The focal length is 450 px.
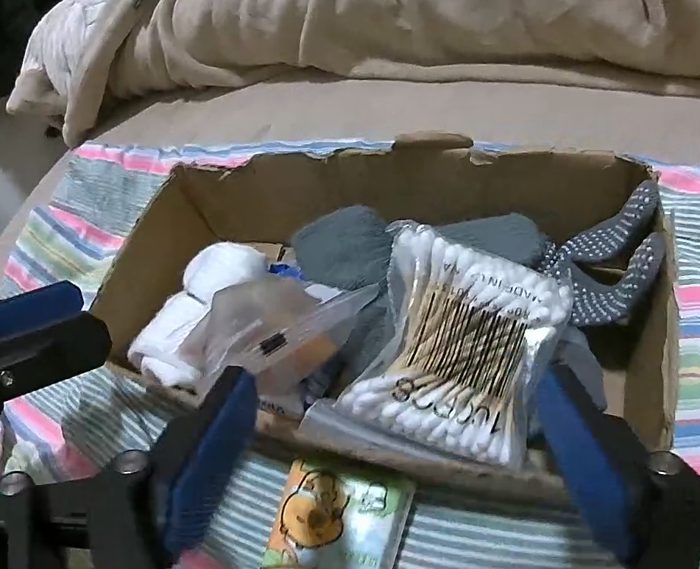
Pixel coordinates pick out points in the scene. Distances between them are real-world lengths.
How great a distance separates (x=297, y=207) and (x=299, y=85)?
276mm

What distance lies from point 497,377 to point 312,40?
1.286 ft

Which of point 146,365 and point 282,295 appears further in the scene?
point 146,365

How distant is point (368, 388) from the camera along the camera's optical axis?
0.492ft

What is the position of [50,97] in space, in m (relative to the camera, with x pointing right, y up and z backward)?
(-0.501, 0.288, -0.578)

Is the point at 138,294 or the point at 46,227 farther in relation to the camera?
the point at 46,227

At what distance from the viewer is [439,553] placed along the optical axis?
0.502ft

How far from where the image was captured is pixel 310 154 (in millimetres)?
213

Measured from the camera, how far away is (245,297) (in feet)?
0.566

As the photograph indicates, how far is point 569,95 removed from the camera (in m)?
0.314

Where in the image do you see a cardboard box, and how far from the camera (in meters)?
(441, 178), 0.189 meters

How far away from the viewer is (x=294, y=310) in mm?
165

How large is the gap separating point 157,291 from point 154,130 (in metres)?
0.370

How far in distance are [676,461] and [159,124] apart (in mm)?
613

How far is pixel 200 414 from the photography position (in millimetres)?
98

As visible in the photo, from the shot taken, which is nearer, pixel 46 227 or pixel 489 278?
pixel 489 278

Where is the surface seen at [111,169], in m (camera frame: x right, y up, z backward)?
(-0.235, 0.106, -0.389)

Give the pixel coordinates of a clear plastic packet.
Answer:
(270, 325)

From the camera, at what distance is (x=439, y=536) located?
0.157m

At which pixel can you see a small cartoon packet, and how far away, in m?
[330, 538], 0.148 m
